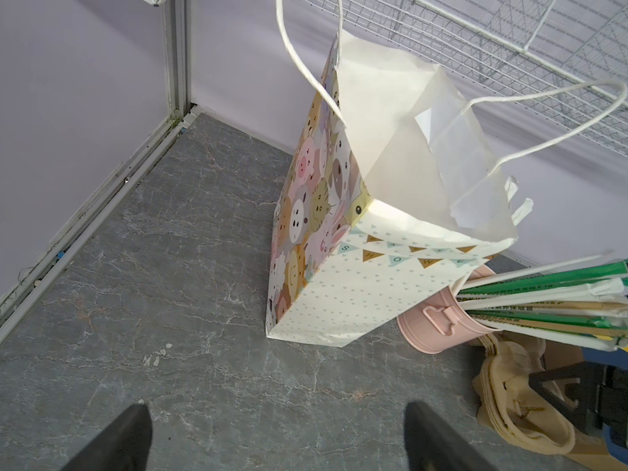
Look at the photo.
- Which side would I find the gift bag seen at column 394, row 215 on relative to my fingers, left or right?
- right
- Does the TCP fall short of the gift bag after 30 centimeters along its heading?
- no
